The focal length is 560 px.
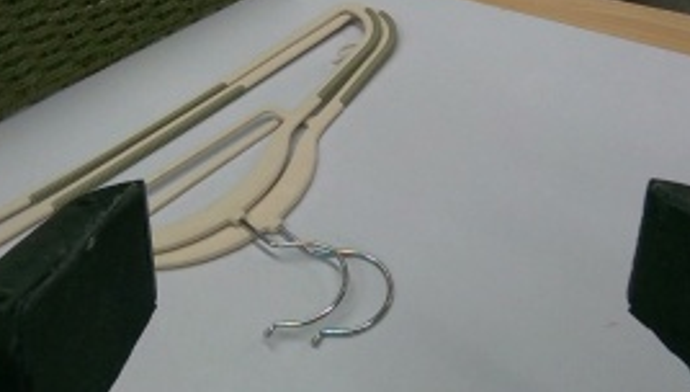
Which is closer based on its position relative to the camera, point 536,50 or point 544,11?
point 536,50

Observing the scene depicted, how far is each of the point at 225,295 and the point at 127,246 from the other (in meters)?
0.189

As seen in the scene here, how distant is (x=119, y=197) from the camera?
0.281 feet

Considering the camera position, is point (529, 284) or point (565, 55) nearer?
point (529, 284)

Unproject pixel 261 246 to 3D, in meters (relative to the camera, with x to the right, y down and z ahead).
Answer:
(-0.043, 0.025, 0.288)

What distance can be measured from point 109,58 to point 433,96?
268 millimetres

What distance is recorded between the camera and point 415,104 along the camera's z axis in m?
0.361

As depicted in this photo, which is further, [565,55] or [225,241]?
[565,55]

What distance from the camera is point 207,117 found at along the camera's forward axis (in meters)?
0.380

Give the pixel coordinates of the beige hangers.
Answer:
[287, 153]

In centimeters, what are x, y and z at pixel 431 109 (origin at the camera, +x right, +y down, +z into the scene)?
(5.5, -5.5, 35.4)

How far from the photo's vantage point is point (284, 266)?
0.277 m

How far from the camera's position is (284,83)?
0.399m

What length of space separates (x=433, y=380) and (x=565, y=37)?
0.278 m

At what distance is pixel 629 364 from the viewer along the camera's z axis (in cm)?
21.9

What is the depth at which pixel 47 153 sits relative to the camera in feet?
1.228

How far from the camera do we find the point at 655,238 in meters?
0.092

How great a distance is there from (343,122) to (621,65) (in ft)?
0.608
